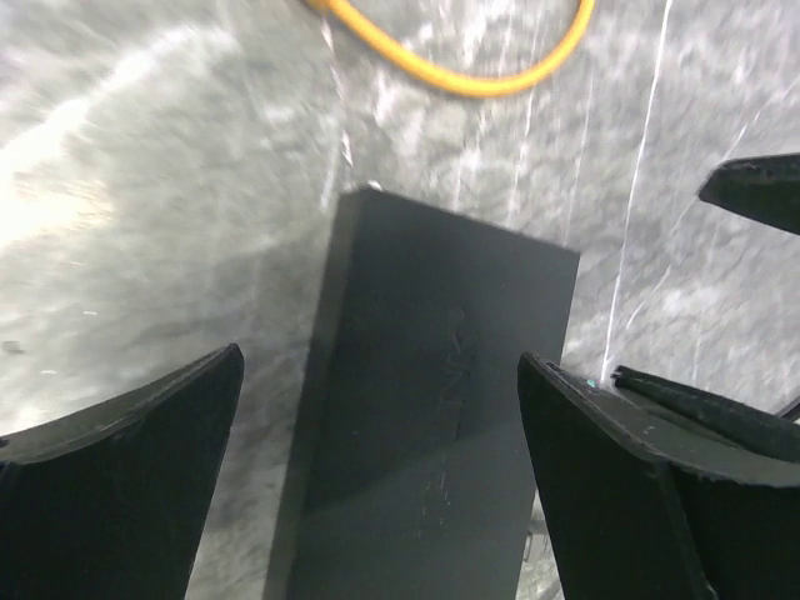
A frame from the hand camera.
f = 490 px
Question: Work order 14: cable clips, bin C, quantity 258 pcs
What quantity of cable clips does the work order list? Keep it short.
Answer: 258 pcs

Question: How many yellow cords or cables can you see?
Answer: There is one yellow cord.

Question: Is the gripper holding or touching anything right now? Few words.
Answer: Nothing, the jaws are open

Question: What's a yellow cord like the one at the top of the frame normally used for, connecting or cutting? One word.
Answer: Connecting

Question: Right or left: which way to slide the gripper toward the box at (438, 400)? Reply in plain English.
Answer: Hmm, right.

